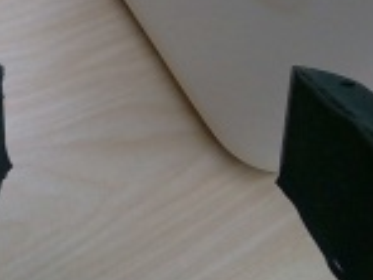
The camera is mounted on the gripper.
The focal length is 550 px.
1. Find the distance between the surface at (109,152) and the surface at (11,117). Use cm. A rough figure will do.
4 cm
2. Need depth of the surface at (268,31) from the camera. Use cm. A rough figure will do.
19 cm
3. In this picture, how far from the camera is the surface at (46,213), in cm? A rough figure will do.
21 cm
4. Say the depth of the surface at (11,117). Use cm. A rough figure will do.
22 cm
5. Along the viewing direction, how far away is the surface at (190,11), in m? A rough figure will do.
0.22 m
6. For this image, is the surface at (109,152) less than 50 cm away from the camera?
yes
